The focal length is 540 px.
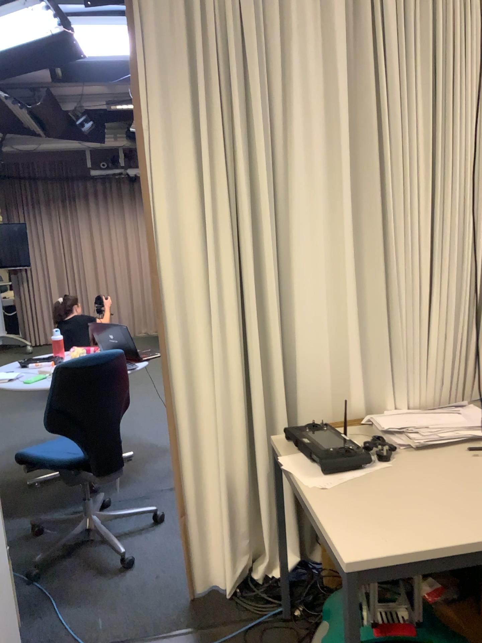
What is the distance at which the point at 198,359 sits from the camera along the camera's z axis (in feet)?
6.88

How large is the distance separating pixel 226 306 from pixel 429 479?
0.93 m

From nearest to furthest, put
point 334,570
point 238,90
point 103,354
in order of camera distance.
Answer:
point 334,570, point 238,90, point 103,354

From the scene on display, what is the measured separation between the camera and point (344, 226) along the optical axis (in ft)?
7.07

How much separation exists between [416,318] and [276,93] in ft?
3.43

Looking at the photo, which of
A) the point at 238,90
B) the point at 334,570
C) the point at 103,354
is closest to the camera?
the point at 334,570

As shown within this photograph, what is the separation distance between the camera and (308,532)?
225cm

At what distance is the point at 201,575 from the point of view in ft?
7.36

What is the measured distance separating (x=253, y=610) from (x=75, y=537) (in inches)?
41.1

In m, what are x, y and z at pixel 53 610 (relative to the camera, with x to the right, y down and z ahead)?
(-0.77, 1.18, 2.19)

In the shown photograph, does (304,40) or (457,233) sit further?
(457,233)

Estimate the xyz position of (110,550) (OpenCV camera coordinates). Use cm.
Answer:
(-61, 107, 251)

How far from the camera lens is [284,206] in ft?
6.82

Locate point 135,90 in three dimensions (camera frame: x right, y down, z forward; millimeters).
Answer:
(-373, -804, 1890)

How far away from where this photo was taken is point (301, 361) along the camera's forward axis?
2.17m

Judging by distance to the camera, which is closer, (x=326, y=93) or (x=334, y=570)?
(x=334, y=570)

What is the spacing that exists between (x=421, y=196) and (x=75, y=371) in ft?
5.30

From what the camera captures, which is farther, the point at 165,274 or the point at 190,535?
the point at 190,535

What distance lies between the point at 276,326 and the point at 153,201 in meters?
0.67

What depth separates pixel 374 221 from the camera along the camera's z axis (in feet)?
7.02

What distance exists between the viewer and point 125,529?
2.76 metres

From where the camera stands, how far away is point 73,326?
3.57 m

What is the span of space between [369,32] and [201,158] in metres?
0.78
